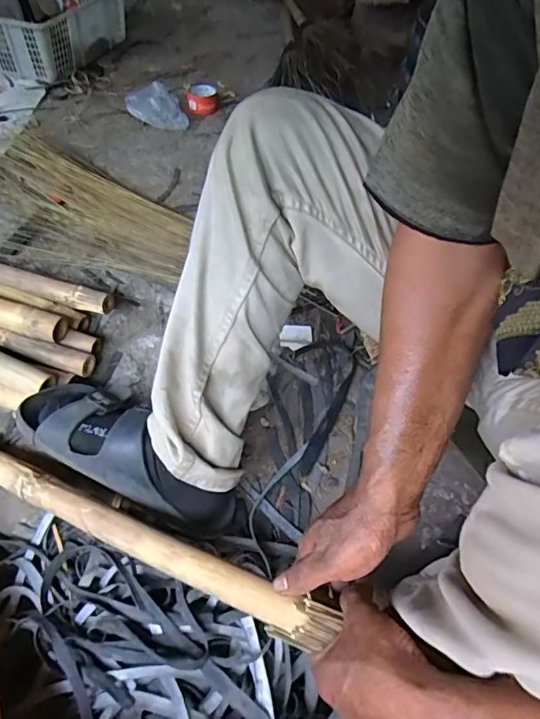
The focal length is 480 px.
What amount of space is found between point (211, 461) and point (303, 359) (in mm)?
266

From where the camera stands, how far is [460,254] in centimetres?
37.0

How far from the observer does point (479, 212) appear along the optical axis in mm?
329

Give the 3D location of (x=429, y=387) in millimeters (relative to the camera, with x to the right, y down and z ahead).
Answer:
(123, 21, 391)

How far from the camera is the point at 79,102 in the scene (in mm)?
1178

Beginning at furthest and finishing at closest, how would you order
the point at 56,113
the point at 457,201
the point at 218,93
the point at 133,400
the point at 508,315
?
the point at 218,93
the point at 56,113
the point at 133,400
the point at 508,315
the point at 457,201

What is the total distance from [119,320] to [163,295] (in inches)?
3.43

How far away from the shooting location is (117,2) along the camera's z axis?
144.5 centimetres

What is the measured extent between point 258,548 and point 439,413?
30.1 centimetres

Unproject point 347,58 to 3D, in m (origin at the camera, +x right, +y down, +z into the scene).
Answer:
(0.180, -0.709, 1.102)

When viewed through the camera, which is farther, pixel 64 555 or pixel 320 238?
pixel 64 555

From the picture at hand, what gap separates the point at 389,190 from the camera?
360 mm

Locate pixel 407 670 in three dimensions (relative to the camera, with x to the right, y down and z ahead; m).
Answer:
(0.095, 0.218, 0.368)

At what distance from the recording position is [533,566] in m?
0.203

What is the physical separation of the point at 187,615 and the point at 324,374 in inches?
14.45

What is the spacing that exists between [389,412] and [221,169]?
0.975 ft

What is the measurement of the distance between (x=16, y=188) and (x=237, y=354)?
68.5 cm

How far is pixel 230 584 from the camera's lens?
0.471 metres

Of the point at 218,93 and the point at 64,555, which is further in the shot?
the point at 218,93

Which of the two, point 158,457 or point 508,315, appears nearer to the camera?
point 508,315

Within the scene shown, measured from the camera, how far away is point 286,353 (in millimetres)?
752

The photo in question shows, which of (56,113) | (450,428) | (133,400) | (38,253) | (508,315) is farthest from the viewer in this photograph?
(56,113)

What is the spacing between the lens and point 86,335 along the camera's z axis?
27.23 inches
